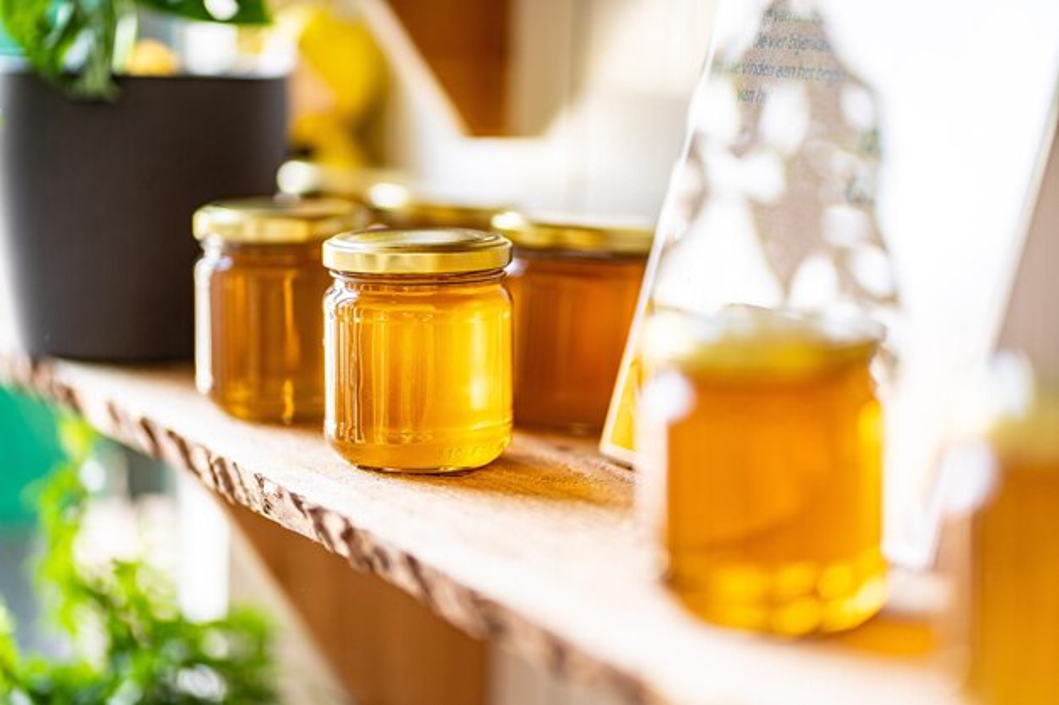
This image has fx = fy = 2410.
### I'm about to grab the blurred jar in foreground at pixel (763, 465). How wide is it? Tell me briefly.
Around 7.0 cm across.

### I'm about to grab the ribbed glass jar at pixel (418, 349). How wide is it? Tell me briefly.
Around 6.4 cm across.

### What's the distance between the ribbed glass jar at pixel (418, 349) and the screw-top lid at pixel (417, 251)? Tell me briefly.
Looks like 3.4 cm.

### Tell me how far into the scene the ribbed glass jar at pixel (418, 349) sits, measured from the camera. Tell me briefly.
Roughly 83.4 cm.

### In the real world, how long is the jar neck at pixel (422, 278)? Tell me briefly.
It's about 5.9 cm long.

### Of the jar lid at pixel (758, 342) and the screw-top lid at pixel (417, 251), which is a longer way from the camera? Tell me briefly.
The screw-top lid is further away.

